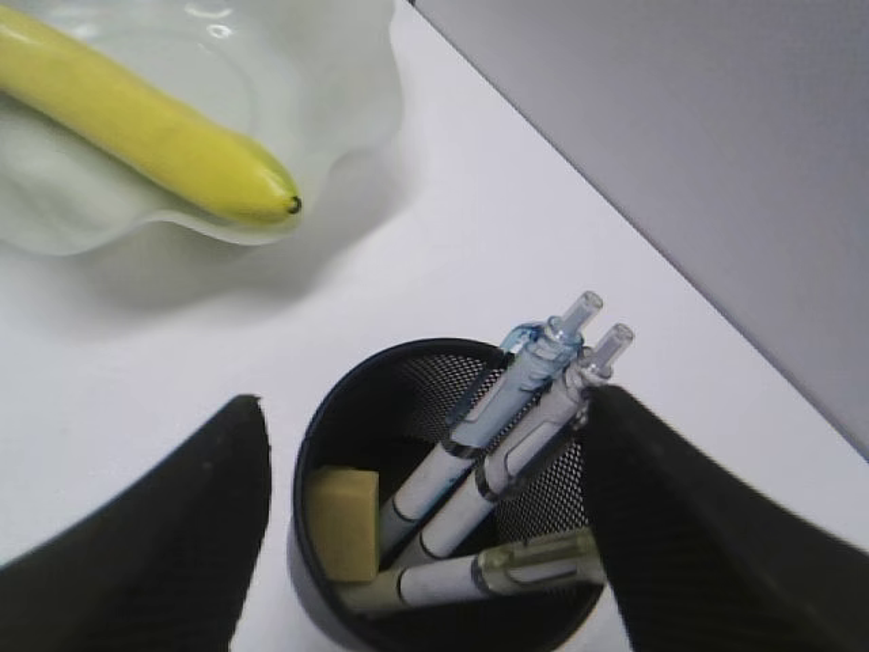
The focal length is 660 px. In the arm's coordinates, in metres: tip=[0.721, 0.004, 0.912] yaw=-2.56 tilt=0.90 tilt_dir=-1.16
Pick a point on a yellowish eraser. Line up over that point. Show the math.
Yellowish eraser: pixel (342, 520)
Spot straight below the gripper: (370, 509)
Gap right in the image: about -0.007 m
Gap up in the image: about -0.004 m
Image right, in the arm's axes = (cos(yaw), sin(yaw)) = (cos(-2.56), sin(-2.56)) = (-0.836, -0.549)
Image up, in the arm's axes = (-sin(yaw), cos(yaw)) = (0.549, -0.836)
Move = gap right * image right + gap up * image up = -0.007 * (-0.836, -0.549) + (-0.004) * (0.549, -0.836) = (0.004, 0.007) m
Goal = tip + move = (0.721, 0.004) + (0.004, 0.007) = (0.725, 0.011) m
Length of the move = sqrt(0.004^2 + 0.007^2) = 0.008 m
Already lined up (within 0.02 m)? 0.008 < 0.02, so yes
